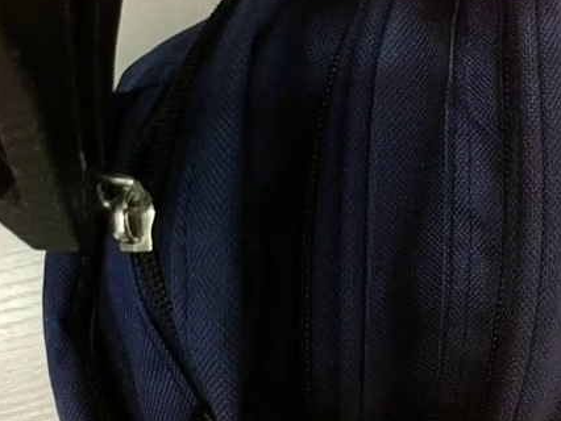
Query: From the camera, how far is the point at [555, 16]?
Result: Roughly 7.7cm.
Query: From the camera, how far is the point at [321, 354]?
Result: Roughly 9.7cm.
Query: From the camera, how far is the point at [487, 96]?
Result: Roughly 8.6cm.
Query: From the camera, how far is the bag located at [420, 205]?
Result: Roughly 9.1cm.
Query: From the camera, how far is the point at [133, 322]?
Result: Roughly 9.2cm.
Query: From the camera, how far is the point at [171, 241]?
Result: Roughly 8.4cm.
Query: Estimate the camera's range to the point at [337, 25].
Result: Roughly 10.0cm.
